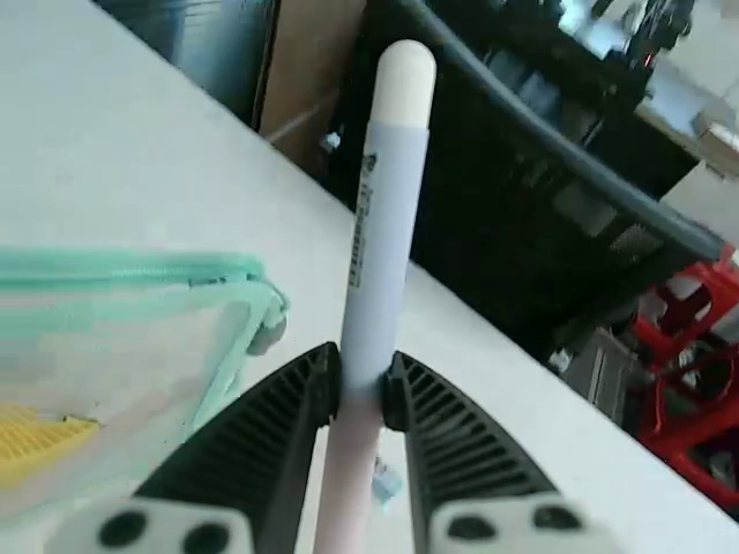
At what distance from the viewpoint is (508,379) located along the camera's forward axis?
0.53 m

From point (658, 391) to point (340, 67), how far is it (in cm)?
142.0

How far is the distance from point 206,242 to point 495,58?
0.95 meters

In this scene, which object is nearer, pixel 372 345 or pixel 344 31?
pixel 372 345

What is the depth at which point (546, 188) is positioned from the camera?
0.54 m

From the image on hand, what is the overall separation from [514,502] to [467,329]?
47.8 centimetres

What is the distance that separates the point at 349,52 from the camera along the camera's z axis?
1.44 meters

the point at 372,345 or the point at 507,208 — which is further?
the point at 507,208

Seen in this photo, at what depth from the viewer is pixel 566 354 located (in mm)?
749

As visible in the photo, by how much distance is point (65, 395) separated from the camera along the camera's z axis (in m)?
0.34

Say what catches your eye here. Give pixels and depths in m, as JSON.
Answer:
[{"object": "pen", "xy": [371, 230], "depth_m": 0.121}]

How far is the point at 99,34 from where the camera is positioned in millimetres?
575

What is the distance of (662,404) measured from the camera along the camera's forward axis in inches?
66.48

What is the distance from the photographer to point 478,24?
1242mm

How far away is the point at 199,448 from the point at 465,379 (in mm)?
435

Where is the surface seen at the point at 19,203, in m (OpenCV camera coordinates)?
(-0.289, -0.059, 0.415)

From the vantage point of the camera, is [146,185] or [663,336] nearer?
[146,185]

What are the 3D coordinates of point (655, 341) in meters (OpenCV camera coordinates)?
(0.932, 0.217, 1.785)
